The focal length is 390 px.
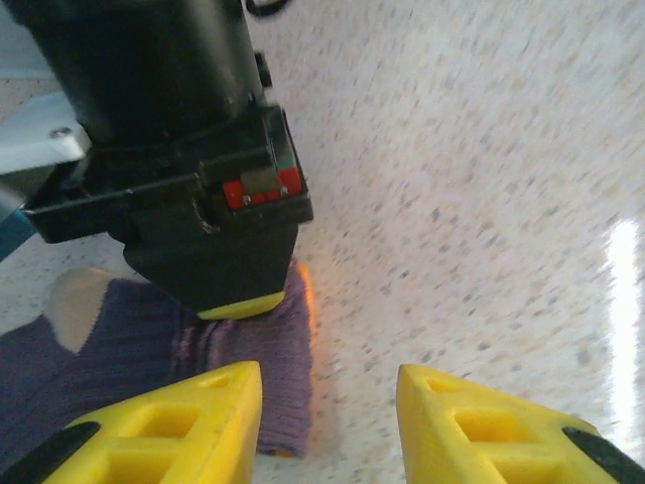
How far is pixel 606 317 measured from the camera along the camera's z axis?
15.9cm

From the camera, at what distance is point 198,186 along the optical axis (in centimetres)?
9.2

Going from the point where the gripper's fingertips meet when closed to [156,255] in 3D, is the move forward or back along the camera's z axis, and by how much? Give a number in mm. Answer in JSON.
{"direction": "forward", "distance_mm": 36}

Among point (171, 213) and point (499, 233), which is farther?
point (499, 233)

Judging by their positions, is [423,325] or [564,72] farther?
[564,72]

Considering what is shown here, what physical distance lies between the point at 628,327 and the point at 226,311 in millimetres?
161

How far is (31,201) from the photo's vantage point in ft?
0.30

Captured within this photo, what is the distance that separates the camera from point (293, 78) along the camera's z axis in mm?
247

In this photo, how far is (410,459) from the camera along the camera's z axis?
81mm

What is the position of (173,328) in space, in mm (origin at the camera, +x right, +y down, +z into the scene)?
(-71, 41, 186)

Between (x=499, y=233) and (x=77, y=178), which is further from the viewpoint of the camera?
(x=499, y=233)

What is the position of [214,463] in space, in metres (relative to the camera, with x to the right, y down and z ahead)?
(-0.017, 0.034, 0.060)

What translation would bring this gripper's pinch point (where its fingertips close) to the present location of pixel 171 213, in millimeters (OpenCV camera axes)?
(-38, -41, 2)

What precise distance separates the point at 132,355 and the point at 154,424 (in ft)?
0.45

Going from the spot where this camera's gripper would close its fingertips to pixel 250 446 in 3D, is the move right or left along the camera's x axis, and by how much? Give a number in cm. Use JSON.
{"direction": "left", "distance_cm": 1.7}

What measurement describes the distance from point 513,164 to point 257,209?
0.479 ft

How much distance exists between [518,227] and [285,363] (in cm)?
12.2

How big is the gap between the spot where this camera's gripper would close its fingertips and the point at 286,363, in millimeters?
77

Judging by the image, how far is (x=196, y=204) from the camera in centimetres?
9.6

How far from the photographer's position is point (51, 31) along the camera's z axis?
3.59 inches

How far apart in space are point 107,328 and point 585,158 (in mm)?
250

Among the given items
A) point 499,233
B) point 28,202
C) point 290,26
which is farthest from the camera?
point 290,26

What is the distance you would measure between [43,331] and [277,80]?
0.651 ft

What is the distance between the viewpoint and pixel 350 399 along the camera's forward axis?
173mm

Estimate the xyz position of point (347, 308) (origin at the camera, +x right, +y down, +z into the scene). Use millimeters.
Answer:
(12, 32, 187)

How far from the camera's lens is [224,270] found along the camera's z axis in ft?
0.46

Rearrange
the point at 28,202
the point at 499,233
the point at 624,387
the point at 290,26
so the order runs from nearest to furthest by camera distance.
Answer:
1. the point at 28,202
2. the point at 624,387
3. the point at 499,233
4. the point at 290,26
